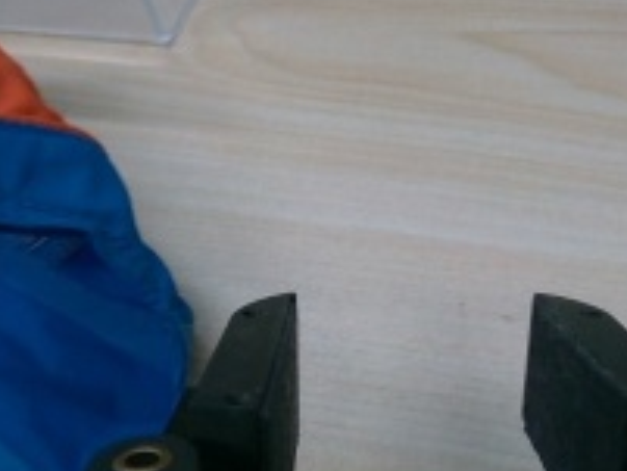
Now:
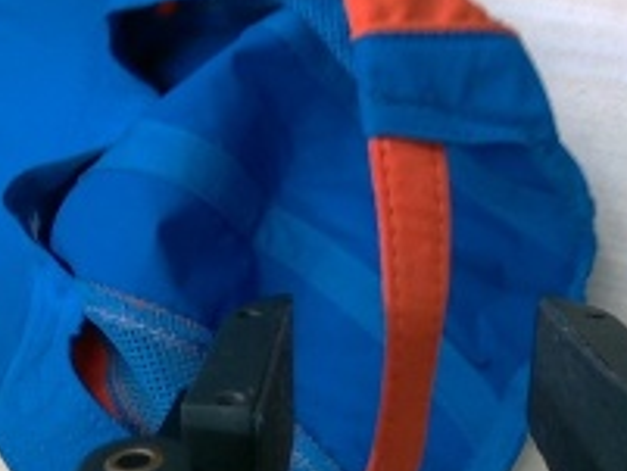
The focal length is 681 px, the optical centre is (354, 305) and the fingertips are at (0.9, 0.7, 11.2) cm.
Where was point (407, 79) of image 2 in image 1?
out of view
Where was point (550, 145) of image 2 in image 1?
[128, 241]
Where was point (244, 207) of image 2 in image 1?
out of view
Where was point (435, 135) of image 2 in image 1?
out of view
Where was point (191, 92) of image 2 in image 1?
out of view
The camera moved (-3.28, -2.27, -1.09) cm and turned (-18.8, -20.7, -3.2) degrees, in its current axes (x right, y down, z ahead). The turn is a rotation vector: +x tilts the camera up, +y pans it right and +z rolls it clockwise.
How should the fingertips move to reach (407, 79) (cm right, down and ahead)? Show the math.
Same point in image 1: out of view, so can't triangulate
Estimated depth ~ 12.2 cm
Right of the camera = (x - centre x) * depth / focal length = (407 - 354) * 12.2 / 681 = 0.9 cm
Down from the camera = (y - centre y) * depth / focal length = (79 - 305) * 12.2 / 681 = -4.0 cm
From the fingertips = (right, down, depth) - fingertips = (0.9, -4.0, 12.2) - (0.9, 0.7, 11.2) = (0.0, -4.7, 1.0) cm
Would the fingertips close on that exact spot? no
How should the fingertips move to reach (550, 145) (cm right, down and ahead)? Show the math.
Same point in image 1: (128, 241)
Lens distortion: small
With the camera's turn undone = (128, 241) rotated by (18.8, 20.7, 3.2) degrees = (386, 1)
Disparity in x = 386 - 550 = -164 px
Pixels from centre = 386 - 354 = 32 px
Depth = (focal length * move right - pixels from centre * move ahead) / disparity = (681 * (-3.28) - 32 * (-1.09)) / (-164) = (-2233.68 - (-34.88)) / (-164) = -2198.8 / (-164) = 13.4 cm
Right of the camera = (x - centre x) * depth / focal length = (550 - 354) * 13.4 / 681 = 3.9 cm
Down from the camera = (y - centre y) * depth / focal length = (145 - 305) * 13.4 / 681 = -3.1 cm
From the fingertips = (right, down, depth) - fingertips = (3.9, -3.1, 13.4) - (0.9, 0.7, 11.2) = (3.0, -3.8, 2.2) cm
Would the fingertips close on that exact spot? no
